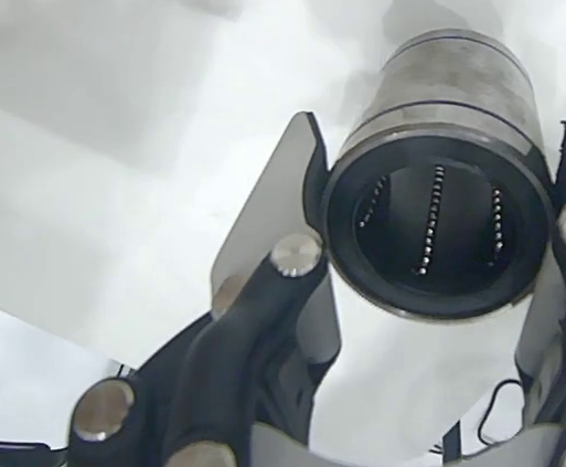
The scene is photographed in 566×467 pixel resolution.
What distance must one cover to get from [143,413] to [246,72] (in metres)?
0.133

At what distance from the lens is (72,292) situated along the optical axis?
0.280m

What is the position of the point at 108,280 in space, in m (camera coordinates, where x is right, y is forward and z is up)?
(-0.076, 0.270, -0.020)

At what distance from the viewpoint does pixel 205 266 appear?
0.825ft

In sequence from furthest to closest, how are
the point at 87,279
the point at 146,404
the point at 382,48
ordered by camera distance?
1. the point at 87,279
2. the point at 382,48
3. the point at 146,404

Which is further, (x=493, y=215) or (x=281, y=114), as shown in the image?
(x=281, y=114)

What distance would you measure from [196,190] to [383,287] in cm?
12.9

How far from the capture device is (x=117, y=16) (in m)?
0.192

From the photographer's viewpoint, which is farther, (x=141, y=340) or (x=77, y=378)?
(x=77, y=378)

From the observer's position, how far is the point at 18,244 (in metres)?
0.269

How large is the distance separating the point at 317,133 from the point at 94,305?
196 millimetres

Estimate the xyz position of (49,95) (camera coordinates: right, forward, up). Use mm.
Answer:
(-88, 219, 52)

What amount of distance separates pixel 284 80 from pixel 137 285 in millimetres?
125

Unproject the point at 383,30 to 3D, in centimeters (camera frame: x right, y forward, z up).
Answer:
(3.1, 17.0, 6.7)

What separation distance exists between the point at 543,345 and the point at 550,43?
116 millimetres

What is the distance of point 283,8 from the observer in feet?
0.573

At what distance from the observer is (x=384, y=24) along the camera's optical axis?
0.169 m

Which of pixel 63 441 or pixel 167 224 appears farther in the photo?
pixel 63 441

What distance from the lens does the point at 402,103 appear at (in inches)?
4.12

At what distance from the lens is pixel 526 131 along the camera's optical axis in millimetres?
99

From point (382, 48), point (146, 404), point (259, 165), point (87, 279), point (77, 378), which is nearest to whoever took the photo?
point (146, 404)

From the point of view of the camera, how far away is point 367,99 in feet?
0.611
